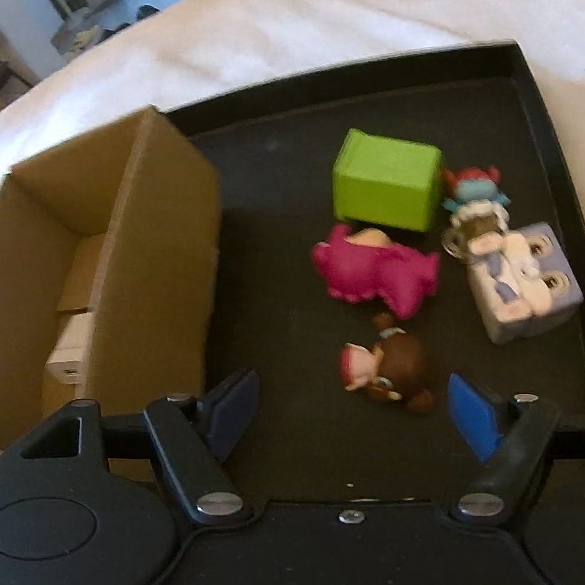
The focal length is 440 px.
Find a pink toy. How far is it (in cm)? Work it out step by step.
Pixel: (360, 267)
Endpoints: (313, 250), (435, 289)
Span in the image = sqrt((435 - 313)**2 + (289 - 250)**2) = 128 px
Physical span ~ 6.9 cm
Depth = focal length * physical span / span in the image = 440 * 6.9 / 128 = 23.7 cm
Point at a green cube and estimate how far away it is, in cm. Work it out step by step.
Pixel: (384, 178)
Endpoints: (333, 172), (438, 187)
Span in the image = sqrt((438 - 333)**2 + (187 - 172)**2) = 106 px
Physical span ~ 5.7 cm
Depth = focal length * physical span / span in the image = 440 * 5.7 / 106 = 23.7 cm
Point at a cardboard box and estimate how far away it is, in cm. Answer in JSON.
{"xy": [109, 187], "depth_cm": 27.4}
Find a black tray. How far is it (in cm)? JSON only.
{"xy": [317, 442], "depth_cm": 21.4}
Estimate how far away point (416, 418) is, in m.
0.209
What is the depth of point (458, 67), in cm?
29.8
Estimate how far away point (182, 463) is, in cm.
6.4
